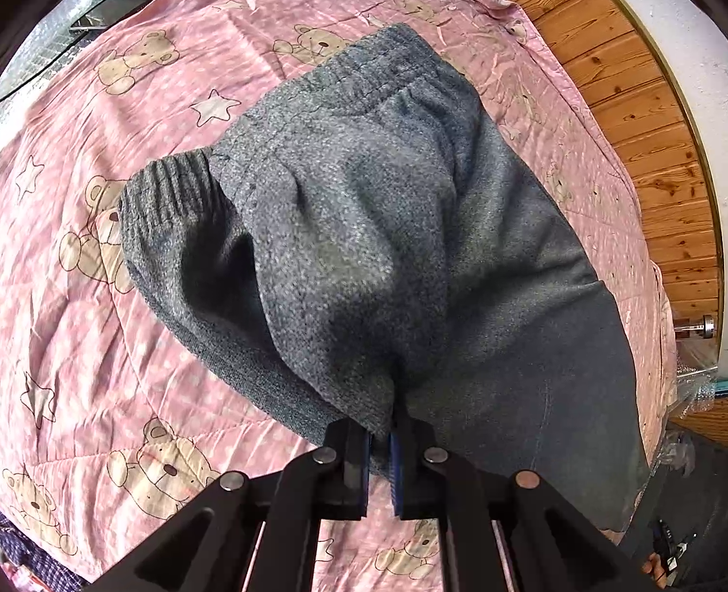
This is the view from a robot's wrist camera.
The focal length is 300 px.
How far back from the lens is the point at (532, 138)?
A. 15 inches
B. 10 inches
B.
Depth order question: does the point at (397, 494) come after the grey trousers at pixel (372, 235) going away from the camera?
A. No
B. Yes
A.
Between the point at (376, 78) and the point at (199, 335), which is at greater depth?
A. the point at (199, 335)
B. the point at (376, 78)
B.
